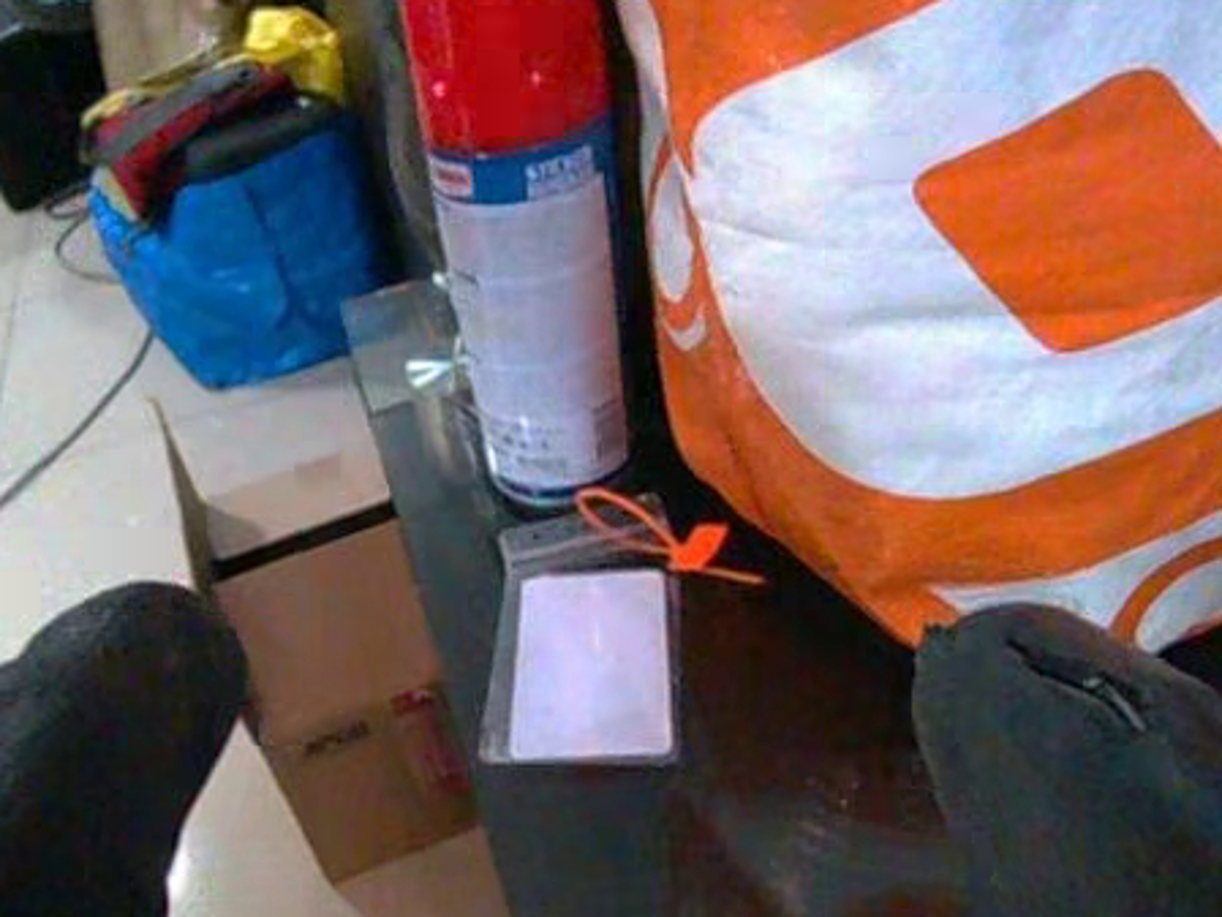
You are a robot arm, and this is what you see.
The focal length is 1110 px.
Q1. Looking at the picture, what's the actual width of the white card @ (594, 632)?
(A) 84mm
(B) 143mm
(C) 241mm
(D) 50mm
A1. D

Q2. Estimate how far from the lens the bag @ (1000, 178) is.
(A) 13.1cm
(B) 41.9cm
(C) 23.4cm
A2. C

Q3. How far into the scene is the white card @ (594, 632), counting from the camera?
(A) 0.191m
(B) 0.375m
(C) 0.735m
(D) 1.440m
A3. B

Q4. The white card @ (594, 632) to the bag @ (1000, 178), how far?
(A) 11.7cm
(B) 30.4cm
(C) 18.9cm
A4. C

